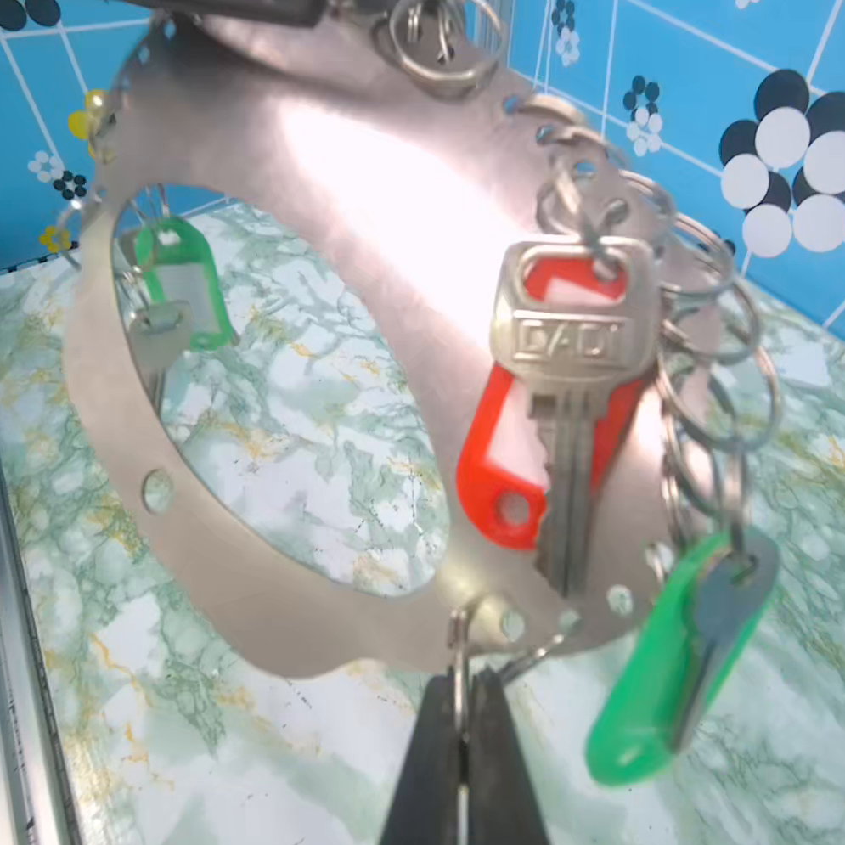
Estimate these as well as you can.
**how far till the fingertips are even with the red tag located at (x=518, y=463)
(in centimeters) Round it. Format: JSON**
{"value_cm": 3}

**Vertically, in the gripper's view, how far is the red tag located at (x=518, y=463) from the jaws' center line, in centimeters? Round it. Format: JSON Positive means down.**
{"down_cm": -3}

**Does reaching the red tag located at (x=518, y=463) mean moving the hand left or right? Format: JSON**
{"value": "right"}

